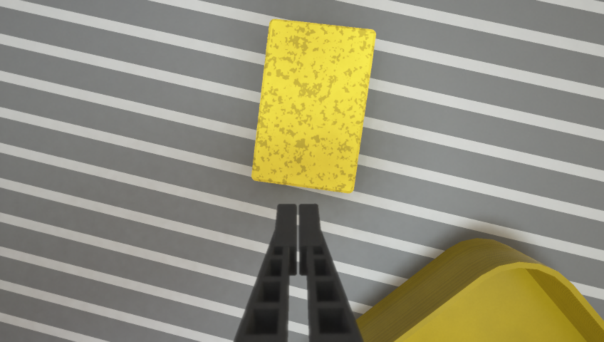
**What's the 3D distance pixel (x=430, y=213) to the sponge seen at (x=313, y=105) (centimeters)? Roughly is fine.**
I get 13 cm.

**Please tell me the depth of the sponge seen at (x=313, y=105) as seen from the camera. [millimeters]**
Estimated at 212 mm.

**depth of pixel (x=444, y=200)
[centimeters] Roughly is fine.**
Estimated at 24 cm.

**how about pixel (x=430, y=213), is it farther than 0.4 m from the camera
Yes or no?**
no

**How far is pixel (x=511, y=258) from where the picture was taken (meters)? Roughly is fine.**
Around 0.19 m.

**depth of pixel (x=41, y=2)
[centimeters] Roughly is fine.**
Maybe 25 cm.

